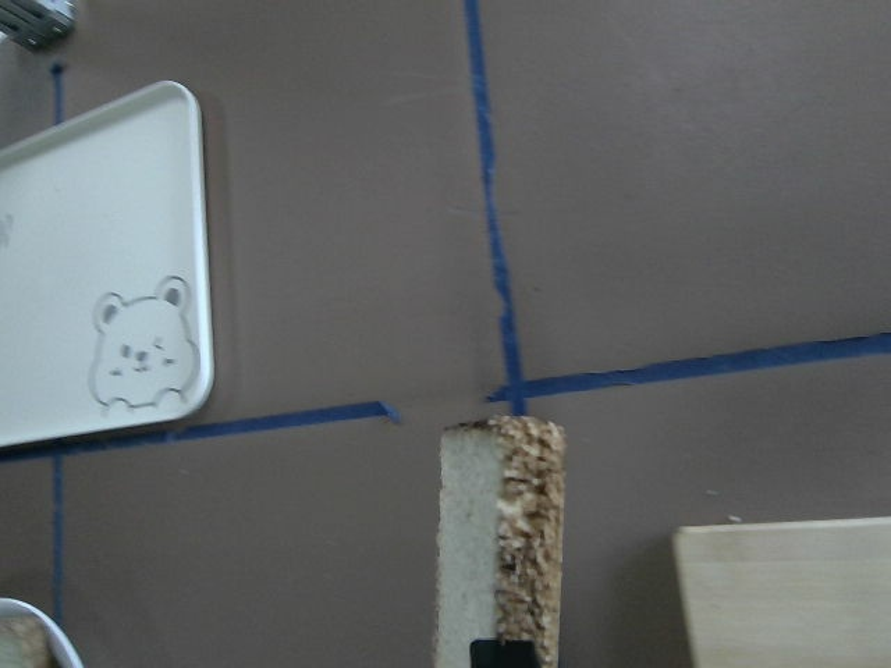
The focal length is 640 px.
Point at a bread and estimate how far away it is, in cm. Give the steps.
Location: (499, 574)
Edge pixels: (497, 638), (504, 418)
Size in pixels = sqrt((504 - 497)^2 + (638 - 418)^2) = 220 px
Real size ≈ 4.9 cm
Depth = focal length * real size / size in pixels = 640 * 4.9 / 220 = 14.3 cm
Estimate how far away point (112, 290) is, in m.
0.526
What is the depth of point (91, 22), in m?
0.588
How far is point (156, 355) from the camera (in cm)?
49.5
